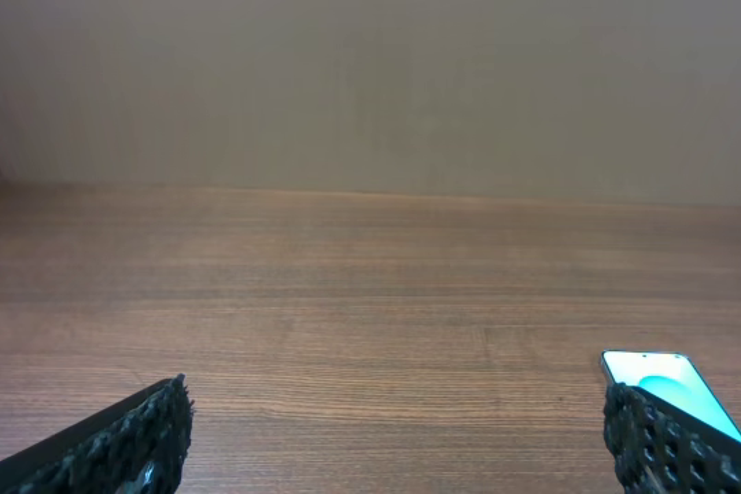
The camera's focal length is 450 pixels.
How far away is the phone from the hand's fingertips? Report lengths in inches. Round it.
12 in.
